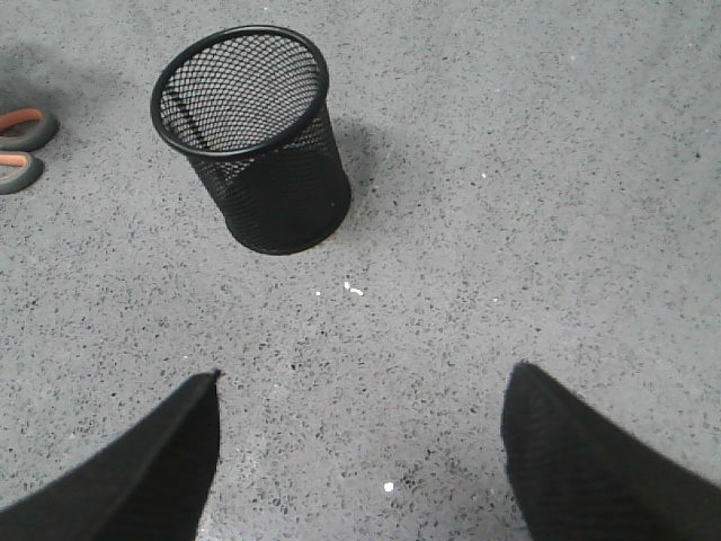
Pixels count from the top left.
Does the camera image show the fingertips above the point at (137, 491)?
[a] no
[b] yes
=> [b]
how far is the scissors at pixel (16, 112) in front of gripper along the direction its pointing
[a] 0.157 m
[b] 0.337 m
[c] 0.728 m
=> [b]
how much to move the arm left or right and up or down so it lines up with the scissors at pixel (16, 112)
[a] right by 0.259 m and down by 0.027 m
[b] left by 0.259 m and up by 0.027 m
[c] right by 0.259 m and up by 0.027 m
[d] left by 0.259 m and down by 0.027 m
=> [b]
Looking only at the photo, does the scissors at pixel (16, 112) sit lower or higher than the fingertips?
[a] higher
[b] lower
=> [a]
